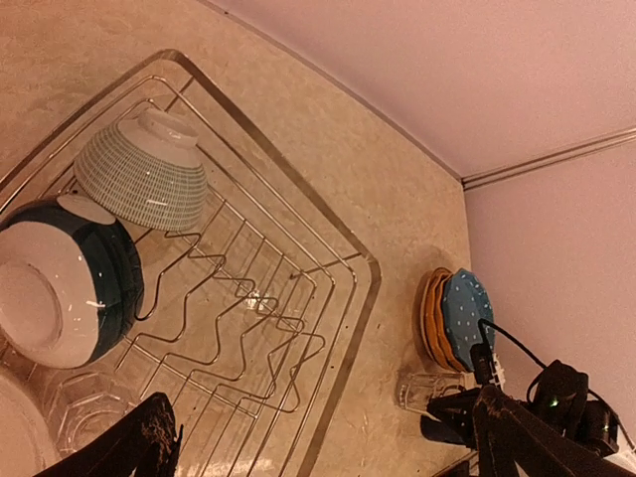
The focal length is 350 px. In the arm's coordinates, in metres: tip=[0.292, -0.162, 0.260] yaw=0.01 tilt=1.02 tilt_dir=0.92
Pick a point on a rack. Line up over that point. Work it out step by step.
Rack: pixel (248, 332)
Where the gripper would land: (123, 356)
Gap right in the image ≈ 0.137 m
Gap up in the image ≈ 0.029 m
Image right, in the arm's axes = (cos(yaw), sin(yaw)) = (cos(0.01), sin(0.01)) = (1.000, 0.010)
Image up, in the arm's axes = (-sin(yaw), cos(yaw)) = (-0.010, 1.000)
Move = gap right × image right + gap up × image up = 0.137 × (1.000, 0.010) + 0.029 × (-0.010, 1.000) = (0.137, 0.030) m
Target = tip + move = (0.292, -0.162) + (0.137, 0.030) = (0.429, -0.132) m
Length of the move = √(0.137² + 0.030²) = 0.140 m
Lined up to begin with (within 0.02 m)? 0.140 ≥ 0.02, so no
